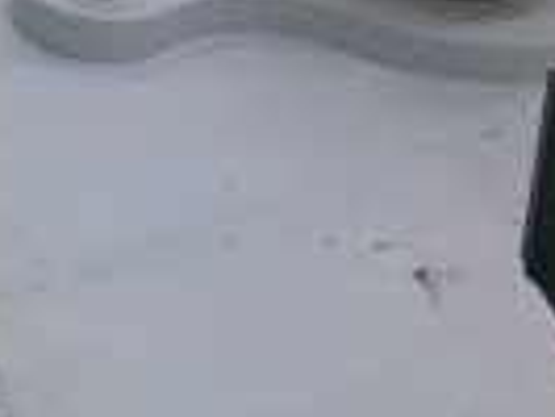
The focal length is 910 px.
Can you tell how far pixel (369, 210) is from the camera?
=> ~0.258 m.
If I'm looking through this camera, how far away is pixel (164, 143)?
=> ~0.261 m.
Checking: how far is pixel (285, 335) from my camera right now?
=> ~0.217 m.
